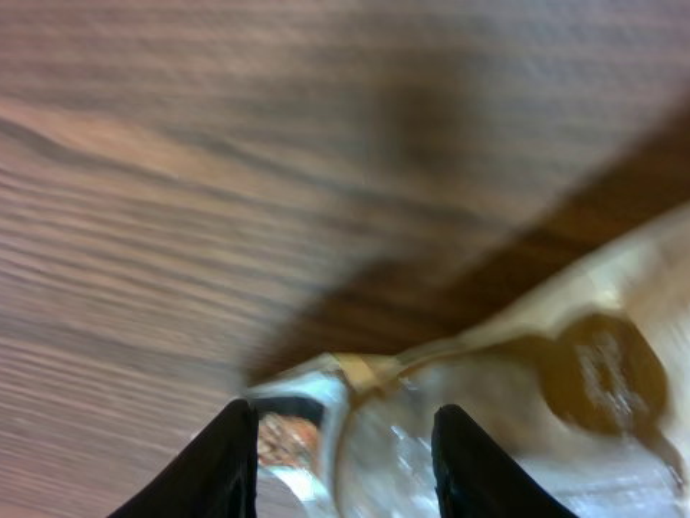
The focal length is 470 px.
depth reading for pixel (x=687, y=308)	11.6 cm.
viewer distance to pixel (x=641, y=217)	11.7 cm.
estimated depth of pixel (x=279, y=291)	14.2 cm.
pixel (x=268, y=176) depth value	13.1 cm.
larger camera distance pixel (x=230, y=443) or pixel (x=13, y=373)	Pixel (x=13, y=373).
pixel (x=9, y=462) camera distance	18.9 cm.
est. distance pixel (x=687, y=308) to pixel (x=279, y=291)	11.1 cm.
